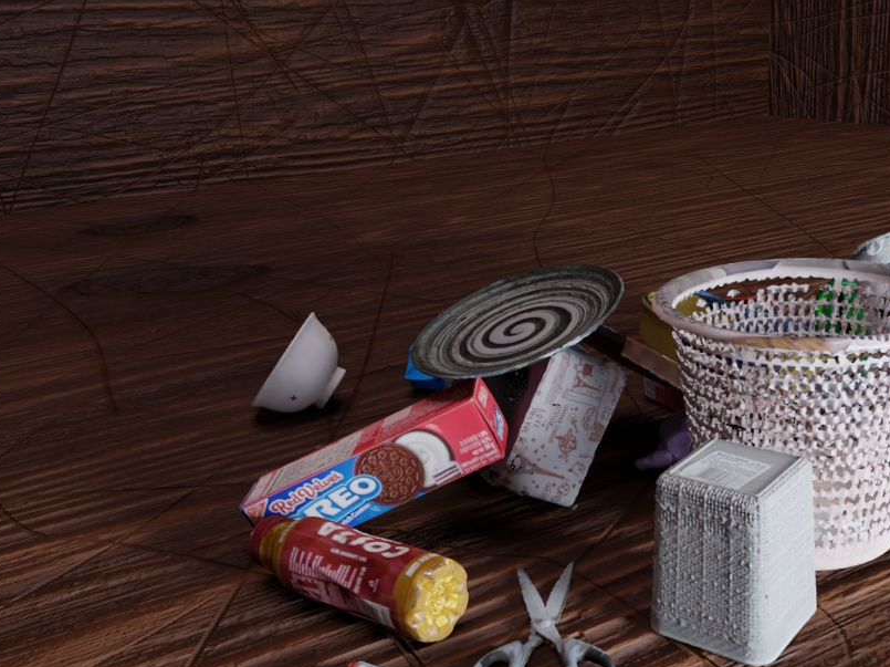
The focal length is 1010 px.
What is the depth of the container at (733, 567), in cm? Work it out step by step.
Opposite edges: (733, 443), (734, 661)
Physical size ≈ 14.3 cm
Apparent size = √((734 - 733)² + (661 - 443)²) = 218 px
Distance = focal length · physical size / apparent size = 1010 · 14.3 / 218 = 66.3 cm
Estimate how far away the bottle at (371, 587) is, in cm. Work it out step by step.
Opposite edges: (254, 528), (464, 612)
Physical size ≈ 16.0 cm
Apparent size = √((464 - 254)² + (612 - 528)²) = 226 px
Distance = focal length · physical size / apparent size = 1010 · 16.0 / 226 = 71.5 cm
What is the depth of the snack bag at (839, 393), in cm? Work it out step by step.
Opposite edges: (794, 396), (882, 393)
Physical size ≈ 8.7 cm
Apparent size = √((882 - 794)² + (396 - 393)²) = 88 px
Distance = focal length · physical size / apparent size = 1010 · 8.7 / 88 = 99.9 cm
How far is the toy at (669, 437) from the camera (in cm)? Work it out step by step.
Opposite edges: (682, 411), (641, 470)
Physical size ≈ 6.6 cm
Apparent size = √((682 - 641)² + (470 - 411)²) = 72 px
Distance = focal length · physical size / apparent size = 1010 · 6.6 / 72 = 92.6 cm
